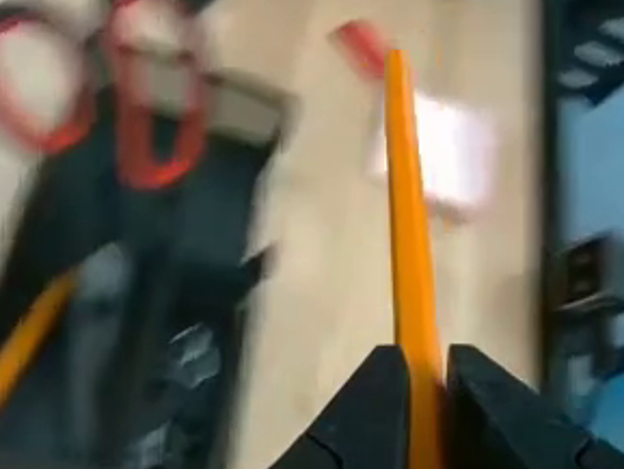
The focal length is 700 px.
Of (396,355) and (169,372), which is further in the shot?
(169,372)

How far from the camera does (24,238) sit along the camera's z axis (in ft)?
1.082

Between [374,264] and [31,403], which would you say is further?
[374,264]

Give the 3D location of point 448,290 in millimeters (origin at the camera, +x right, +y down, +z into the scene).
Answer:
(84, 35, 427)

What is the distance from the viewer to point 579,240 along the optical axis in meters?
0.441

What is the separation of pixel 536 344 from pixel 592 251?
68 millimetres

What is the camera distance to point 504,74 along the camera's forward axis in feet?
1.772

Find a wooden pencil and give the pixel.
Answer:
(409, 295)

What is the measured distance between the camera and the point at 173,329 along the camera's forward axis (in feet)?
1.111

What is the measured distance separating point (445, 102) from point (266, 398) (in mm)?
259

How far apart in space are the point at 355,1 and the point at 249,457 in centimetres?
32.6

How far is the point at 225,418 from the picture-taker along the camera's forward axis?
1.089 ft

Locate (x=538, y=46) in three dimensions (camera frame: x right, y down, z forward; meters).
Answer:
(0.189, -0.156, 0.576)

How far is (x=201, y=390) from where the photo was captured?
33.2cm

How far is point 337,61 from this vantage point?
0.469 metres

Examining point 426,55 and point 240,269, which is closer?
point 240,269

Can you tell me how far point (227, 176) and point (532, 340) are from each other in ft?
0.714

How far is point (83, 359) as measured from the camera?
0.313 m
